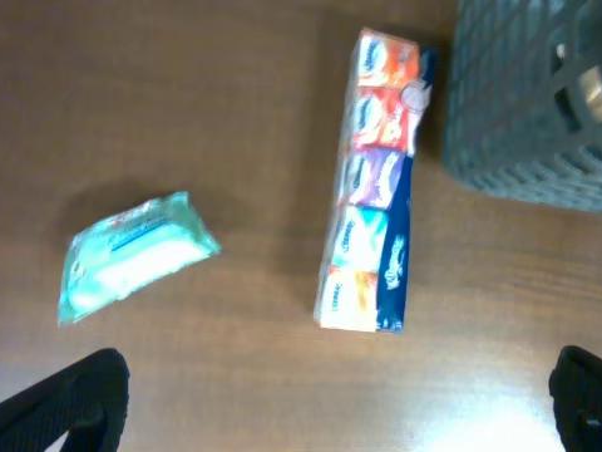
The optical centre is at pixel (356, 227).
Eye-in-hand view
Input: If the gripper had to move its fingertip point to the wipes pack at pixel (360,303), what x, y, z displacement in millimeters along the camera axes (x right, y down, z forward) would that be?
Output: [6, 31, 250]
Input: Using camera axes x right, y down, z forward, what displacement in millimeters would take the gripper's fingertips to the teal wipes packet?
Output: [-156, -24, 223]
